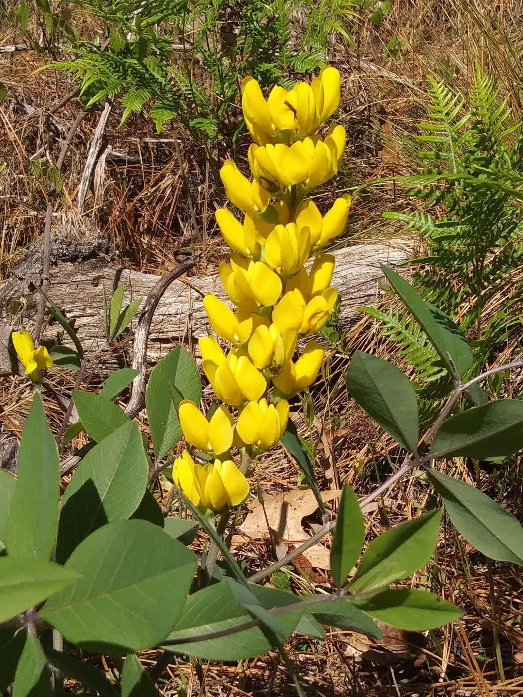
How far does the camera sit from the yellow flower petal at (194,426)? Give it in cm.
38.5

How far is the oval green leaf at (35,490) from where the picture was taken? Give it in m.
0.355

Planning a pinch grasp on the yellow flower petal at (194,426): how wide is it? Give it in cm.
1.4

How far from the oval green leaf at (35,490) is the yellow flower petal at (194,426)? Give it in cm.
8.1

